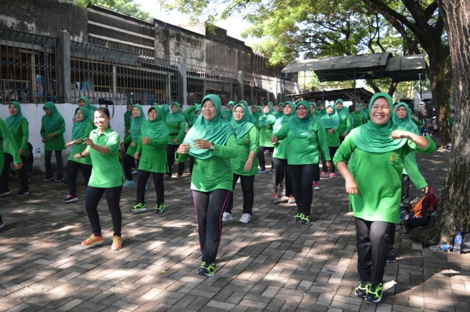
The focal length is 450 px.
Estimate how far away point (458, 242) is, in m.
5.012
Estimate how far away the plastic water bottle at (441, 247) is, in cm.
511.7
